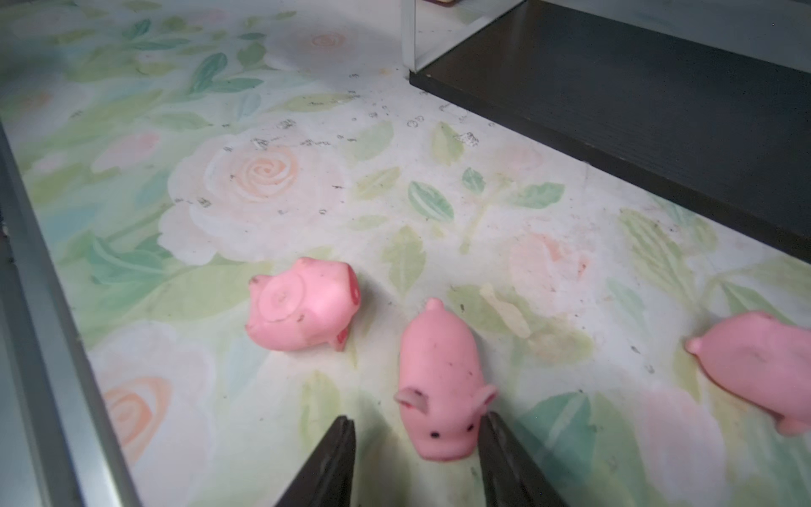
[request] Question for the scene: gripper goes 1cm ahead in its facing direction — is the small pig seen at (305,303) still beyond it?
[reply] Yep.
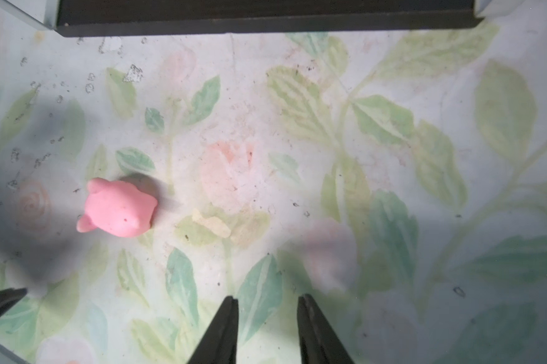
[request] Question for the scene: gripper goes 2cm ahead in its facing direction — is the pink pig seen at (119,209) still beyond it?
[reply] Yep.
